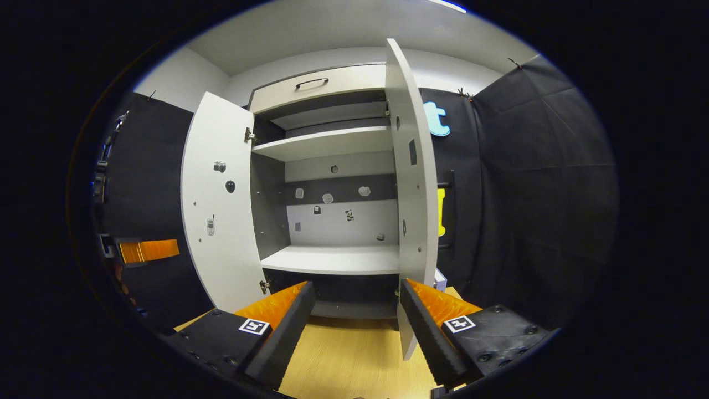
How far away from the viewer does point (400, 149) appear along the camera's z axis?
0.342 meters

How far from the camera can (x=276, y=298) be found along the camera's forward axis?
10.5 centimetres

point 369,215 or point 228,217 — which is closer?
point 228,217

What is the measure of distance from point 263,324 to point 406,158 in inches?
12.01

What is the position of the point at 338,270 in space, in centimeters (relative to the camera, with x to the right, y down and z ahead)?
(-5.0, 21.7, 47.4)

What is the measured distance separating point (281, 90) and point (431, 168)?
2.110 ft

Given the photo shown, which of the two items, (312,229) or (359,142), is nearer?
(359,142)

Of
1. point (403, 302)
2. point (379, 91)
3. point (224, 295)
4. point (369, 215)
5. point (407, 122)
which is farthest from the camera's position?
point (369, 215)

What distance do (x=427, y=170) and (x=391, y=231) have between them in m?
0.556

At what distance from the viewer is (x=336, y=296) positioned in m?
0.591

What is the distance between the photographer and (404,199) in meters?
0.348

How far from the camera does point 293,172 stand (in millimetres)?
760

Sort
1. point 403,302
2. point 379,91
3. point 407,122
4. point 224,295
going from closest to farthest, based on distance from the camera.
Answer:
point 403,302
point 407,122
point 224,295
point 379,91

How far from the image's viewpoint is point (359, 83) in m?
0.456

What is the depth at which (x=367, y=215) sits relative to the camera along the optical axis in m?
0.724

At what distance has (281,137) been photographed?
0.723 metres

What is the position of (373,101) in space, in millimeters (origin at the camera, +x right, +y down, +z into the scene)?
(63, -421, 538)

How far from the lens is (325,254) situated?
24.73 inches

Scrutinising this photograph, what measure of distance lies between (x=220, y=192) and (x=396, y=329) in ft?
2.478

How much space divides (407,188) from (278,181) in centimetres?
59.0

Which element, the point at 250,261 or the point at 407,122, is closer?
the point at 407,122

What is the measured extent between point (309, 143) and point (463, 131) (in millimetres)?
854

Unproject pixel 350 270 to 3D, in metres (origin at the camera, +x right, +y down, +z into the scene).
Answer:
(-0.015, 0.214, 0.469)
